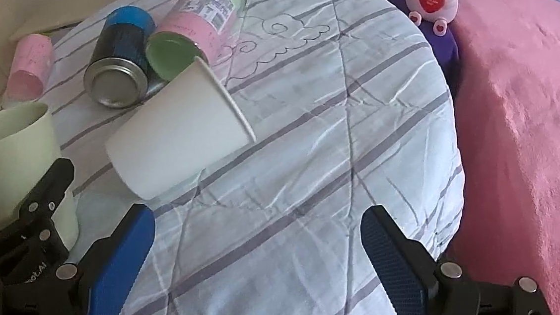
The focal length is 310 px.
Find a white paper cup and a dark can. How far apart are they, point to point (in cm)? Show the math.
White paper cup: pixel (191, 125), depth: about 18.8 cm
Dark can: pixel (116, 74), depth: about 26.0 cm
Gap across the image: about 10.1 cm
Depth gap = 26.0 - 18.8 = 7.2 cm
Distance = sqrt(gap across the image^2 + depth gap^2) = sqrt(10.1^2 + 7.2^2) = 12.4 cm
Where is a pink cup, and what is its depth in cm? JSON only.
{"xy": [34, 56], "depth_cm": 32.1}
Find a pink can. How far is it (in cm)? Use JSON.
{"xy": [196, 29], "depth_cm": 26.2}
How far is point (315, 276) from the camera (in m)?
0.162
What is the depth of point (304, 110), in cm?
24.8
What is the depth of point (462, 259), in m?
0.409
